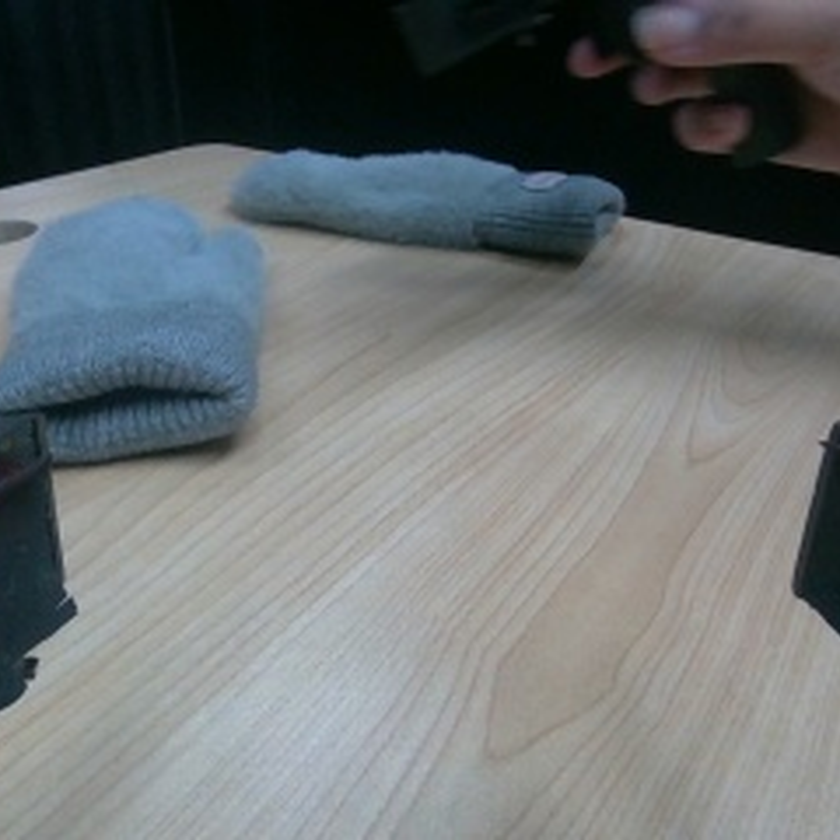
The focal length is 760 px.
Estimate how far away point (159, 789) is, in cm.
14.0
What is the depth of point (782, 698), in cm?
15.8
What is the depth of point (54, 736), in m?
0.150
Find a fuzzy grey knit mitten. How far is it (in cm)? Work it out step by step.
Position in the image: (138, 295)
Edges: (12, 330), (260, 330)
Size in the image = 260 - 12 = 248 px
Physical size: about 8.2 cm
Distance from the camera = focal length * physical size / size in the image = 760 * 8.2 / 248 = 25.1 cm
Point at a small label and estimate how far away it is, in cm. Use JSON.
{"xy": [540, 183], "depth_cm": 39.1}
